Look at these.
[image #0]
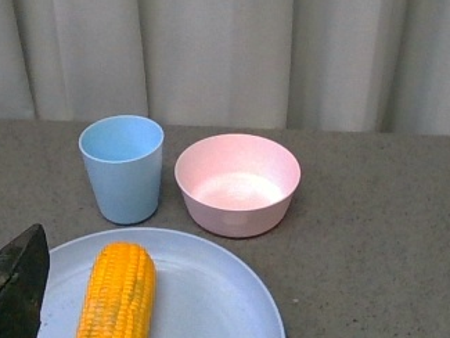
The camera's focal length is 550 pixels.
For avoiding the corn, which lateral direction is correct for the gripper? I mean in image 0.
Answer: Right.
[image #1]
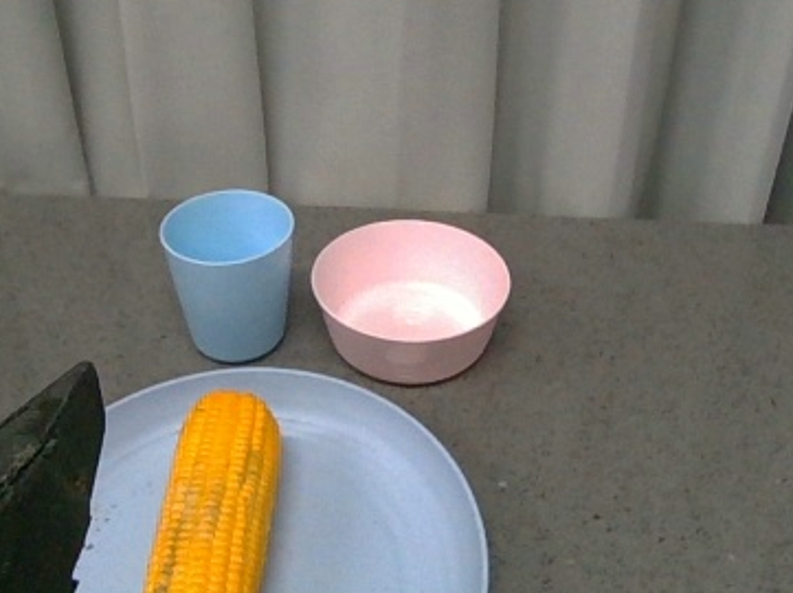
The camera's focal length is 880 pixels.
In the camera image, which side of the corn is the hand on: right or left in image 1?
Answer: Right.
